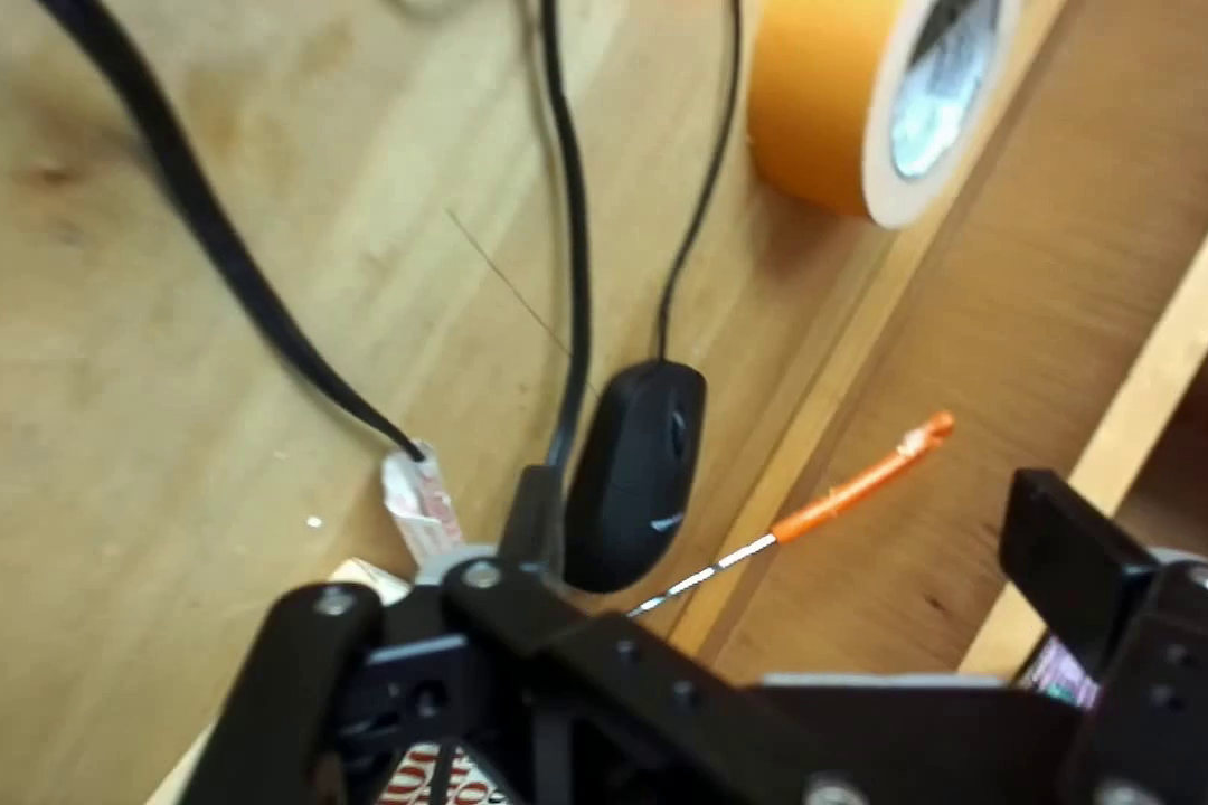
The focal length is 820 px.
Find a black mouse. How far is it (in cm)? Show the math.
Pixel: (633, 479)
Edge pixels: (603, 591), (664, 360)
Span in the image = √((664 − 603)² + (591 − 360)²) = 239 px
Real span ≈ 9.6 cm
Depth = focal length × real span ÷ span in the image = 820 × 9.6 ÷ 239 = 32.9 cm
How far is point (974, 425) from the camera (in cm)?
45.7
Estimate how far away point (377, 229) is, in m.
0.199
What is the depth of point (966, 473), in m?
0.454
